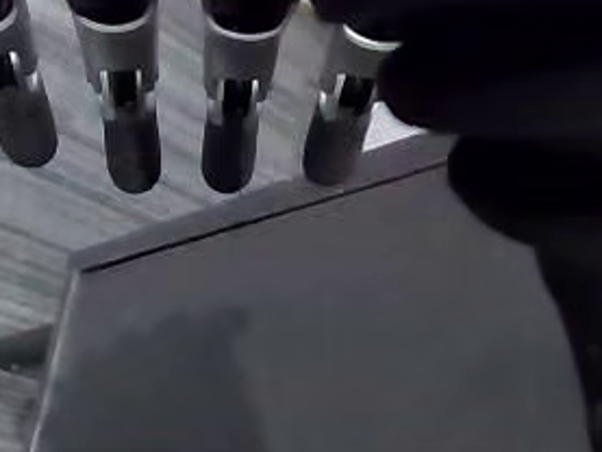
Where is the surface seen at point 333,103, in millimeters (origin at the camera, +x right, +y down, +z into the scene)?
(7, -28, 154)

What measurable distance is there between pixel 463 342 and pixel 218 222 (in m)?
0.17

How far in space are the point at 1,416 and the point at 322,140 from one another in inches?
21.48

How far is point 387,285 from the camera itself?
0.25m

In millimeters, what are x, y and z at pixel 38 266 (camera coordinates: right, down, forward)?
(-260, 40, 629)

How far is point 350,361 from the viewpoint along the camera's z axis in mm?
254

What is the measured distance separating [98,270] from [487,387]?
0.30 m

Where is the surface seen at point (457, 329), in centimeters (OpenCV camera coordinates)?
(5.3, 3.5, 22.4)

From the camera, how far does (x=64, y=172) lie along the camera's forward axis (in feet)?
2.16

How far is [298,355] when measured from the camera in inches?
10.79

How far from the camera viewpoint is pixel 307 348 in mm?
272

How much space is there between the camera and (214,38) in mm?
153

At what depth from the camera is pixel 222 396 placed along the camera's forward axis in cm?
30.0

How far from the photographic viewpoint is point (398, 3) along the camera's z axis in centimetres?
6.4

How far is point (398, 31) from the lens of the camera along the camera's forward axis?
0.232 ft
